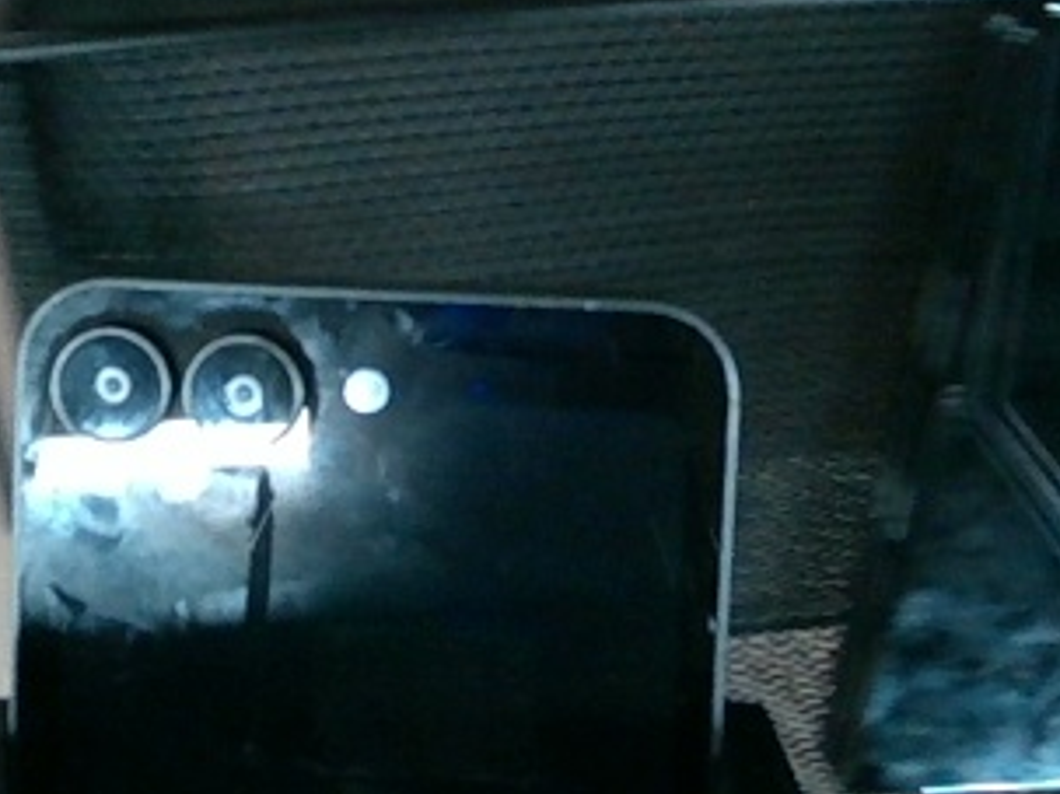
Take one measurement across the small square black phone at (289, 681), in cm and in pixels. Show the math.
True size ≈ 7.5 cm
Edge pixels: (14, 669), (723, 702)
Size in pixels = √((723 − 14)² + (702 − 669)²) = 710 px
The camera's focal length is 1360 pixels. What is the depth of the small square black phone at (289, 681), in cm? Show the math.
Depth = focal length × true size / size in pixels = 1360 × 7.5 / 710 = 14.4 cm
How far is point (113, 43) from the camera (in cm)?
15.5
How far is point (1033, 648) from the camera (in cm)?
24.1
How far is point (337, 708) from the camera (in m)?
0.144
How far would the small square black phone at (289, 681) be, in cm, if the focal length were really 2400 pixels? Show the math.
Depth = focal length × true size / size in pixels = 2400 × 7.5 / 710 = 25.4 cm
